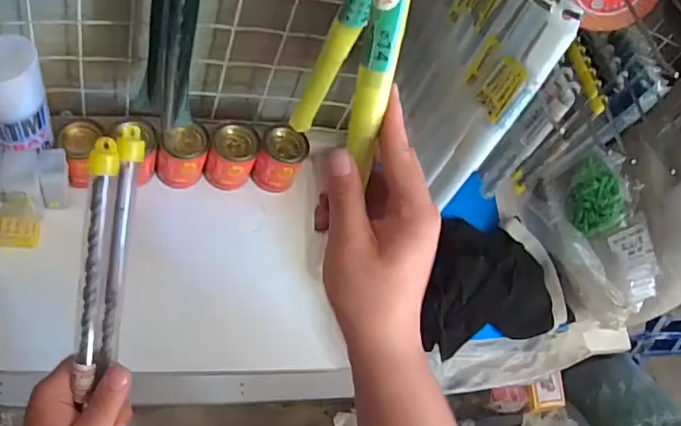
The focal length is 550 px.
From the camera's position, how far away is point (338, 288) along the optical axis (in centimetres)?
33.8

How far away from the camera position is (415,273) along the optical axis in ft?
1.101

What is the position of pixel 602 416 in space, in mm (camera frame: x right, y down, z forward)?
(537, 361, 932)

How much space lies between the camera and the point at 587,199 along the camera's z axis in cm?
65.2

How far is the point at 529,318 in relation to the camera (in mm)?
611

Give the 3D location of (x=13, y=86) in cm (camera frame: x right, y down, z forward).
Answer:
(-27.6, -12.2, 40.7)

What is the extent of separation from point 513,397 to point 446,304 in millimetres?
373

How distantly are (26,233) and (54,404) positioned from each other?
0.265 m

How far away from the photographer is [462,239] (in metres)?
0.588

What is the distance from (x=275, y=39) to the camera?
55.6 cm

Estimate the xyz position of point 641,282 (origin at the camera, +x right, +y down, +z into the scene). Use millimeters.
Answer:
(392, 69, 621)

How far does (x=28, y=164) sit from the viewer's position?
0.460m

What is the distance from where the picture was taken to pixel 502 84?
0.360m

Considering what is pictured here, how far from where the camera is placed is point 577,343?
0.671m
